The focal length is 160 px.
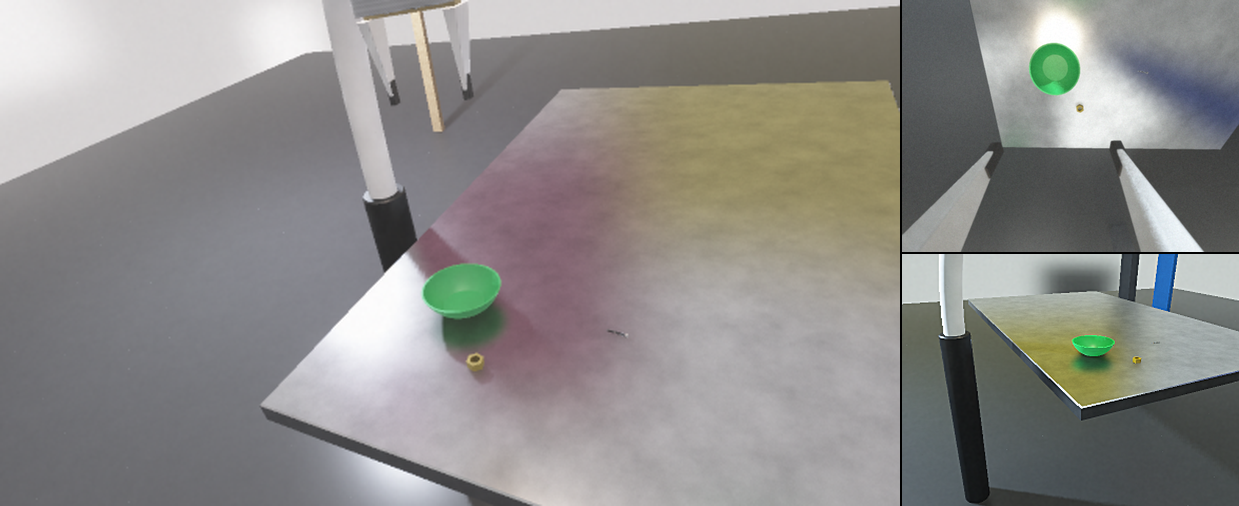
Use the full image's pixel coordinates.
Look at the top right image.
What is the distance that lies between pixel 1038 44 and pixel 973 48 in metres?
0.759

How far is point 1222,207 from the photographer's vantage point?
6.352 ft

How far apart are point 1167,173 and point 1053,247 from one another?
1.927 m

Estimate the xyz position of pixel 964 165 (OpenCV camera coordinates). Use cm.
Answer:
(-91.1, 33.9, 135.2)

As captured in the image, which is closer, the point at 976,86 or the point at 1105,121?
the point at 1105,121

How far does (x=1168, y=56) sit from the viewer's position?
1.252ft

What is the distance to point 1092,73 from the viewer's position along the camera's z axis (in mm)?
393

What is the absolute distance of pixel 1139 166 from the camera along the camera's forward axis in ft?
4.831

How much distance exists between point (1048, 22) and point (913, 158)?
1.638 meters

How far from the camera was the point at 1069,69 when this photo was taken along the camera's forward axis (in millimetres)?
378

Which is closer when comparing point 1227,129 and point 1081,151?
point 1227,129

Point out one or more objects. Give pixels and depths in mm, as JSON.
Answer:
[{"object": "bowl", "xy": [1054, 69], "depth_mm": 379}, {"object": "nut", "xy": [1078, 107], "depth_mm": 429}]

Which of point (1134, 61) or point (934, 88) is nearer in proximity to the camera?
point (1134, 61)

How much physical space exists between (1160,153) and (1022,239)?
81.95 inches

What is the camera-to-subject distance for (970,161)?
133.6cm

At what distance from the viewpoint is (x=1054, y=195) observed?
164.6 cm

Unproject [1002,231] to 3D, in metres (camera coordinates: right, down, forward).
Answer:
(-0.858, 1.341, 1.986)

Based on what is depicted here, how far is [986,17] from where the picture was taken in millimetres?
322
